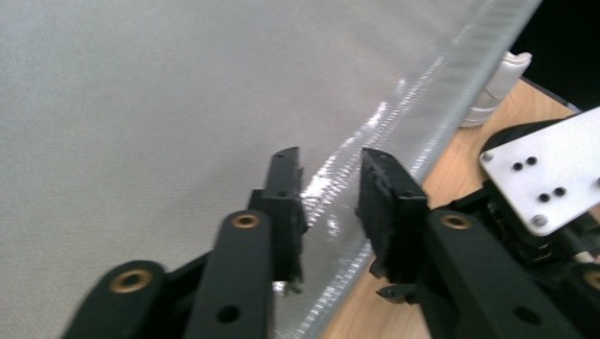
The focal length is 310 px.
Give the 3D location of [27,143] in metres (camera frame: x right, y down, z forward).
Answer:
(-0.101, -0.010, 0.113)

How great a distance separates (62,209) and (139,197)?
2.5 cm

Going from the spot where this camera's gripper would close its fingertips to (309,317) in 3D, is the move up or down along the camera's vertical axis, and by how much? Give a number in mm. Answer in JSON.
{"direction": "down", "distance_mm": 37}

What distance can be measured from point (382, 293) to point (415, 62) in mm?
164

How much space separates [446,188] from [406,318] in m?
0.155

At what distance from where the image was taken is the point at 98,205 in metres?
0.108

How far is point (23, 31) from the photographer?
13.0cm

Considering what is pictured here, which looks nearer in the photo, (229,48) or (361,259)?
(361,259)

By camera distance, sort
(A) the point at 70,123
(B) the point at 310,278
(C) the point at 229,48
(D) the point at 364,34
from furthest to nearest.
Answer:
(D) the point at 364,34, (C) the point at 229,48, (A) the point at 70,123, (B) the point at 310,278

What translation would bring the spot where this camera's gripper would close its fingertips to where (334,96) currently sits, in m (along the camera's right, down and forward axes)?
(0.007, -0.037, 0.035)

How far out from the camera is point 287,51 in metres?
0.155

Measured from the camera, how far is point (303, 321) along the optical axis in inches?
3.22

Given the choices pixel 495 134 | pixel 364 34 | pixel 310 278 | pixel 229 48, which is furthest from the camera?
pixel 495 134

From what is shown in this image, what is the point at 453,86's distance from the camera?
149mm

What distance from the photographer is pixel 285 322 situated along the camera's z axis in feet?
0.263

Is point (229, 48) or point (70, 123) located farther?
point (229, 48)

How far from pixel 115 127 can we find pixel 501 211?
0.218 meters

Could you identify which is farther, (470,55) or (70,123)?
(470,55)

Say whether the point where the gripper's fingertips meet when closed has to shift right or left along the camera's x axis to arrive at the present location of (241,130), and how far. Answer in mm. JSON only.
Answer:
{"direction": "left", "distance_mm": 35}

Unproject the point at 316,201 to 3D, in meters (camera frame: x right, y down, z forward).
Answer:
(0.006, 0.012, 0.114)

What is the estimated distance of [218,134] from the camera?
12.9 cm

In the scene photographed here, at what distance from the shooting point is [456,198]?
353 mm

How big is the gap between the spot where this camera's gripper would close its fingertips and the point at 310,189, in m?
0.012

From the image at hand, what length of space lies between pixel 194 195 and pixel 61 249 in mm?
45

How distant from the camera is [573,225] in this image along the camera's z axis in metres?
0.163

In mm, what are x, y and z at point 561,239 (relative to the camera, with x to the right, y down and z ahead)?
(145, 39, 170)

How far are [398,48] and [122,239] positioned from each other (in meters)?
0.160
